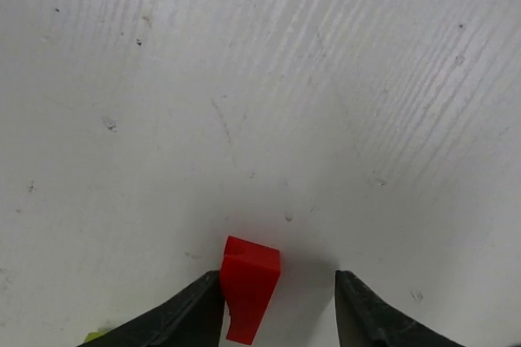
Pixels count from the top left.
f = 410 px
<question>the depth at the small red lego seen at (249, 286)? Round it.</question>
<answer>14 cm</answer>
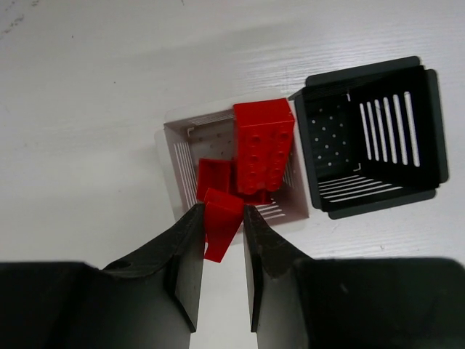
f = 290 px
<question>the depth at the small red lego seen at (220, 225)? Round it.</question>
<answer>14 cm</answer>
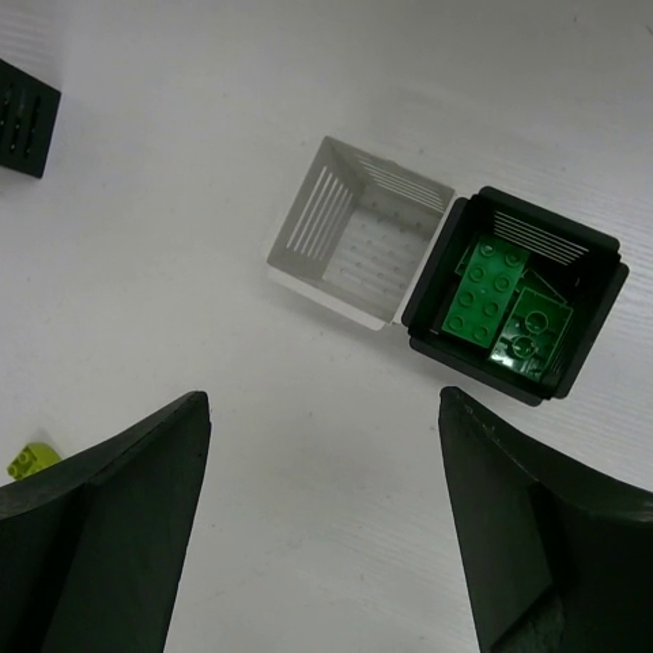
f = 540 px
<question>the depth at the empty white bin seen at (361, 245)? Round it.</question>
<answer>38 cm</answer>
